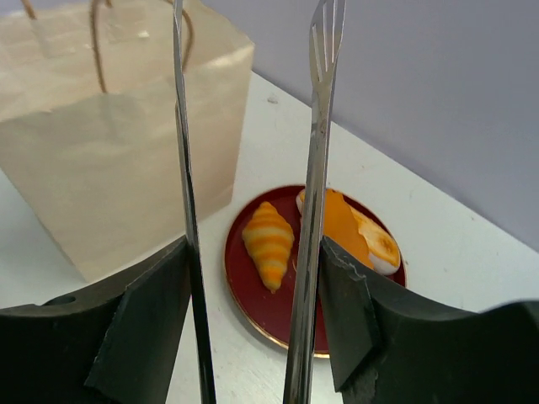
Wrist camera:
Input: 16 centimeters forward along the gripper axis — would that still leave it short of the pale-and-orange pastry at (268, 235)? Yes or no?
Output: Yes
Input: 28 centimeters forward along the gripper axis — would that still leave it short of the dark red plate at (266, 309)? Yes or no?
Output: No
